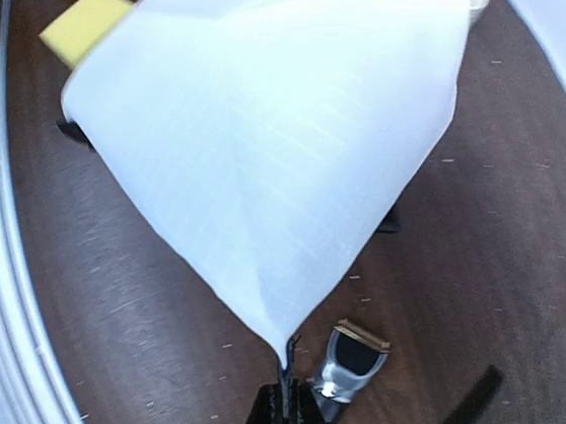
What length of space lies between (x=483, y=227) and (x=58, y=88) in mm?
453

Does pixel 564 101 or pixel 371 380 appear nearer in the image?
pixel 371 380

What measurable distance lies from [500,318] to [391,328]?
0.418ft

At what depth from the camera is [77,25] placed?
26.7 cm

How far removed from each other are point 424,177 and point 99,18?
0.35m

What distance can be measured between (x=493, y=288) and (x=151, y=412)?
338mm

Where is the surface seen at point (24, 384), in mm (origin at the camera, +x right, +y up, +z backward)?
(-239, -160, -228)

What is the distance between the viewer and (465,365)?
27.7 cm

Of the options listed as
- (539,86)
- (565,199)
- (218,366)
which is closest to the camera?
(218,366)

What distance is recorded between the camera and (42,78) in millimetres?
285

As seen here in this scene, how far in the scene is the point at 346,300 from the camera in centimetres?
27.7

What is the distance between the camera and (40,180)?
267mm

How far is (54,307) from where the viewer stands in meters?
0.25

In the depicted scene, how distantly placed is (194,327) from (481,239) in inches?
10.97

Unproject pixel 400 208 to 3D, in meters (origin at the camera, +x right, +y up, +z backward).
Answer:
(0.105, 0.003, -0.298)

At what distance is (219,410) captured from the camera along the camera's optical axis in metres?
0.25

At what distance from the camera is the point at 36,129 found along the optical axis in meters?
0.28

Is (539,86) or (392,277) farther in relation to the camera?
(539,86)

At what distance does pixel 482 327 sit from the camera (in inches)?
11.25

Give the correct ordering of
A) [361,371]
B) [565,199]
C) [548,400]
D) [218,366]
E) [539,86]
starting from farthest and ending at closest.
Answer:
[539,86] > [565,199] > [548,400] > [218,366] > [361,371]

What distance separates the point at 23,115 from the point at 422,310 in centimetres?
43.6

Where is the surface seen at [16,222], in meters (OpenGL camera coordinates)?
(-0.251, -0.010, -0.257)
